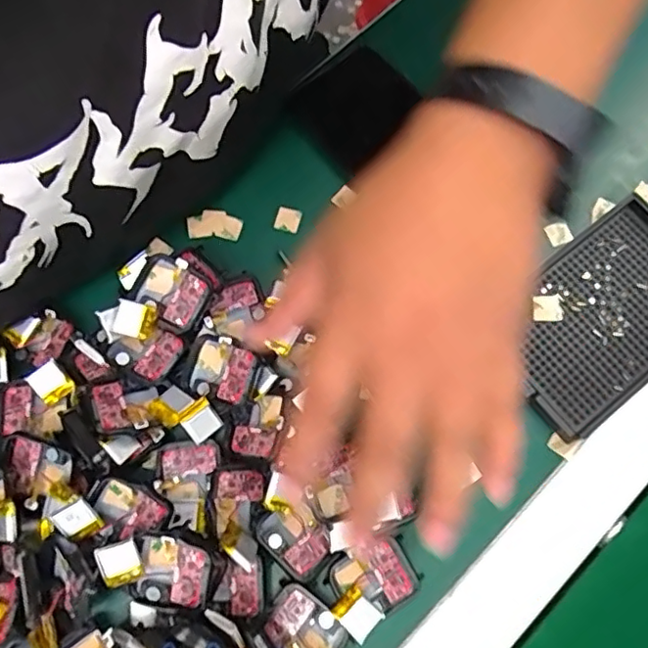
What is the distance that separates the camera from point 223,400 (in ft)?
1.11

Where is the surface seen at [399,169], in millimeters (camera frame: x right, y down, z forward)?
(31, -63, 243)

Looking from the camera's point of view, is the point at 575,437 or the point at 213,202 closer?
the point at 575,437

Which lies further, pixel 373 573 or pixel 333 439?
pixel 373 573

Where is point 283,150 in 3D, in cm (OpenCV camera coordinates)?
(-2.8, -11.8, 40.6)

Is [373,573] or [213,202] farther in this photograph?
[213,202]

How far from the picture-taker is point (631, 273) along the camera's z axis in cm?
36.9

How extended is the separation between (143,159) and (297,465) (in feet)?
0.54

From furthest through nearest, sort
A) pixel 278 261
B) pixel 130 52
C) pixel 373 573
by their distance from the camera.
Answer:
pixel 278 261, pixel 373 573, pixel 130 52

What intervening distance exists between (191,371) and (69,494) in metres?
0.09

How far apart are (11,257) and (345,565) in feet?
0.77

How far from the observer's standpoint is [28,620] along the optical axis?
30.3cm

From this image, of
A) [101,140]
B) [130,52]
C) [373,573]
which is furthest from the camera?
[373,573]

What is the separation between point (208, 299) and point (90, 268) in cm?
7.4

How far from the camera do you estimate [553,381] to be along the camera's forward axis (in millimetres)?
351

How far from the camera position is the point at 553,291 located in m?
0.36

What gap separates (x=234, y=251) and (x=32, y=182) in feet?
0.50

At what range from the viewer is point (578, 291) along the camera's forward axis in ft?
1.20

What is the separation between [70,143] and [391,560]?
0.26 metres

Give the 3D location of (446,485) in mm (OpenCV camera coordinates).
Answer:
(51, 67, 247)

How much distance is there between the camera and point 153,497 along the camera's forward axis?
0.32m

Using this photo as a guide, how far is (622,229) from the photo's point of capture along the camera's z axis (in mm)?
378

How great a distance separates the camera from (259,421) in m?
0.35
